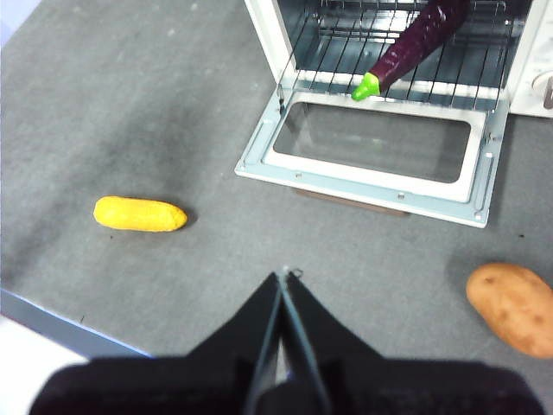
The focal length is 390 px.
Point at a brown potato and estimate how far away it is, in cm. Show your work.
Position in the image: (516, 309)
Edge pixels: (509, 264), (509, 344)
Size in pixels = 344 - 264 = 80 px
Actual size ≈ 7.2 cm
Depth = focal length × actual size / size in pixels = 390 × 7.2 / 80 = 35.1 cm
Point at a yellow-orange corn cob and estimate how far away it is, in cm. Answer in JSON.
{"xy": [140, 214], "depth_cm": 50.5}
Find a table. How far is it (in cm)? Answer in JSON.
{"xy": [130, 104], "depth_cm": 65.9}
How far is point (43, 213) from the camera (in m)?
0.600
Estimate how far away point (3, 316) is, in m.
0.538
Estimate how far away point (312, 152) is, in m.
0.531
